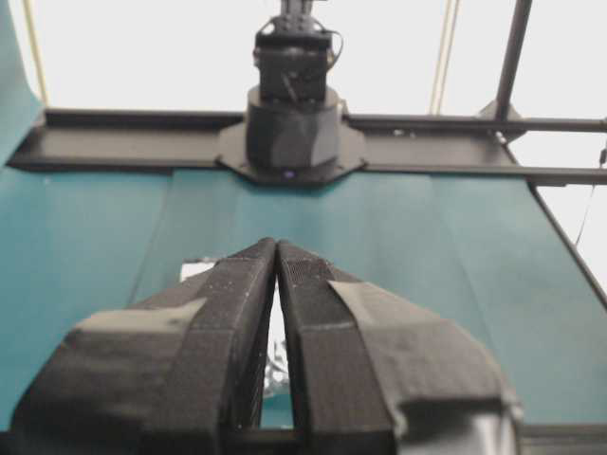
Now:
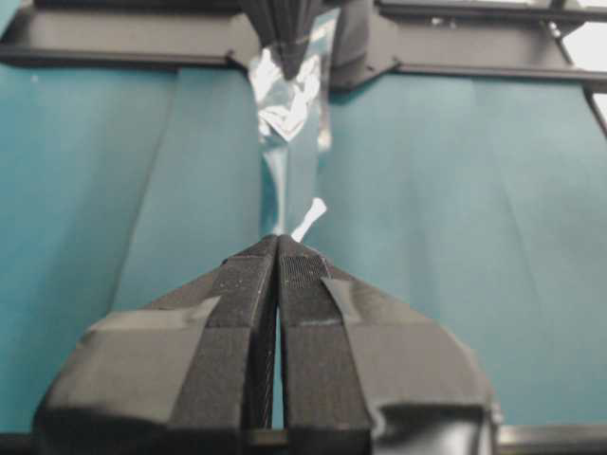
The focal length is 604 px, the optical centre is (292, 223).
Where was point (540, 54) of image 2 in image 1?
[489, 156]
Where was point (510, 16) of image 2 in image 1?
[462, 127]
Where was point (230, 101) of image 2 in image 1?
[219, 195]
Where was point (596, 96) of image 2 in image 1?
[538, 188]
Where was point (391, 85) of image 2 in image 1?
[359, 181]
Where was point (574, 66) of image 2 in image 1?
[518, 165]
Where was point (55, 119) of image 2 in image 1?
[63, 212]
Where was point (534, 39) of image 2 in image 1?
[483, 145]
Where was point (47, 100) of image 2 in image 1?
[57, 197]
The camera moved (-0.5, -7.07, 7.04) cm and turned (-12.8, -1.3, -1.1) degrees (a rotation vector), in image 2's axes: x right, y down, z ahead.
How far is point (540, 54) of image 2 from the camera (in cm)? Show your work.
Same point in image 1: (489, 156)
Lens distortion: small
With the camera's turn undone = (489, 156) rotated by (12.8, 1.3, 1.1) degrees = (518, 17)
Parallax in y = 17 - 54 = -37 px
Pixels from centre = 17 - 223 = -206 px
Depth = (focal length · move down - pixels from centre · move ahead) / parallax = (604 · (-7.07) - (-206) · 7.04) / (-37) = (-4270.28 - (-1450.24)) / (-37) = -2820.04 / (-37) = 76.2 cm
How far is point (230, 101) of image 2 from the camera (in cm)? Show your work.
Same point in image 1: (219, 195)
Lens distortion: small
With the camera's turn undone = (219, 195) rotated by (12.8, 1.3, 1.1) degrees = (232, 55)
Parallax in y = 55 - 101 = -46 px
Pixels from centre = 55 - 223 = -168 px
Depth = (focal length · move down - pixels from centre · move ahead) / parallax = (604 · (-7.07) - (-168) · 7.04) / (-46) = (-4270.28 - (-1182.72)) / (-46) = -3087.56 / (-46) = 67.1 cm
